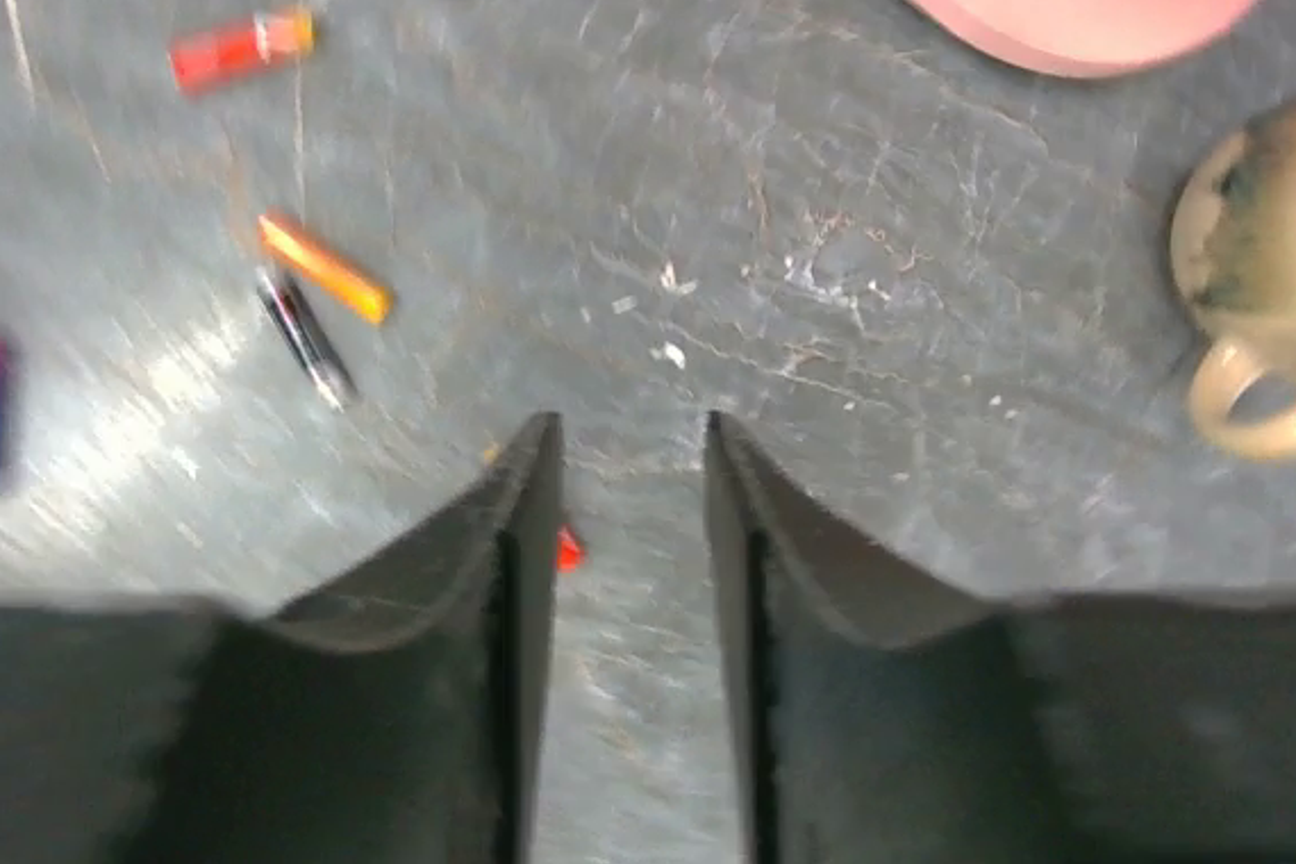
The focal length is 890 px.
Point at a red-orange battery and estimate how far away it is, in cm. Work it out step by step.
Pixel: (230, 51)
Edges: (173, 70), (312, 26)
Apparent size = sqrt((312 - 173)^2 + (70 - 26)^2) = 146 px
Real size: about 4.3 cm
Distance from the camera = focal length * real size / apparent size = 890 * 4.3 / 146 = 26.2 cm
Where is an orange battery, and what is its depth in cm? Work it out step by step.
Pixel: (287, 237)
Edges: (260, 220), (386, 314)
Apparent size = sqrt((386 - 260)^2 + (314 - 220)^2) = 157 px
Real size: about 4.7 cm
Distance from the camera = focal length * real size / apparent size = 890 * 4.7 / 157 = 26.6 cm
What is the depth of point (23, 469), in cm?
25.3
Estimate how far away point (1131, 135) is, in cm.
33.5
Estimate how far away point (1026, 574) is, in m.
0.309
